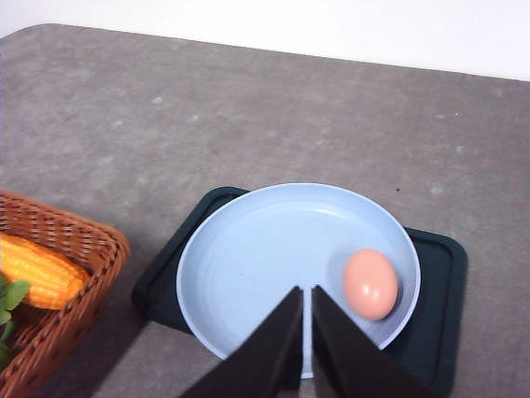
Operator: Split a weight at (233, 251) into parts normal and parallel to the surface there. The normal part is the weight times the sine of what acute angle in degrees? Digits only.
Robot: 77
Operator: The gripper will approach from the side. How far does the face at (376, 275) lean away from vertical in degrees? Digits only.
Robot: 80
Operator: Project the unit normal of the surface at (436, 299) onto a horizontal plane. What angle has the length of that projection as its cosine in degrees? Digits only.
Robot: 89
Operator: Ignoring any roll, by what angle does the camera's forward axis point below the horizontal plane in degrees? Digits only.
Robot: 43
